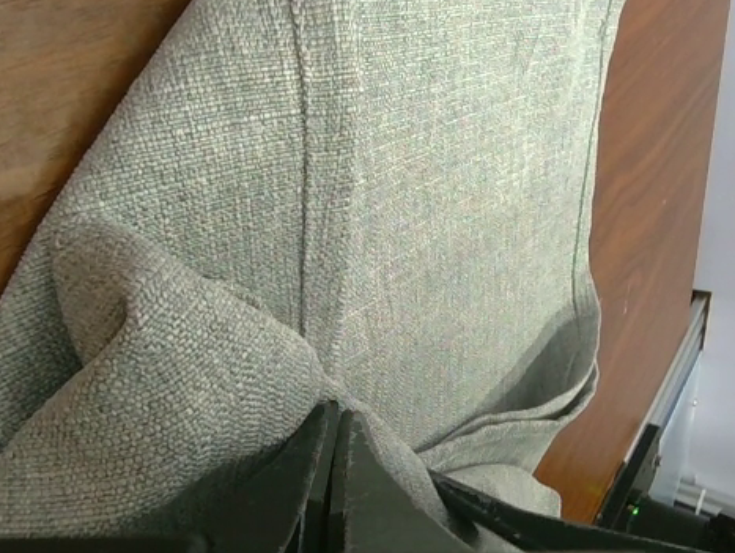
Q1. Estimate the camera's range to pixel x=312, y=400. Give it in centimetres.
A1. 13.4 cm.

Q2. Estimate the camera's range to the napkin at pixel x=411, y=170. Give it in centimetres.
A2. 17.4 cm.

Q3. Estimate the camera's range to pixel x=337, y=163. Give it in centimetres.
A3. 13.8 cm.

Q4. Estimate the camera's range to pixel x=280, y=222. Give it in centimetres.
A4. 13.3 cm.

Q5. Estimate the camera's range to pixel x=690, y=129. Give it in centimetres.
A5. 45.7 cm.

Q6. Estimate the camera's range to pixel x=106, y=249. Give it in centimetres.
A6. 9.8 cm.

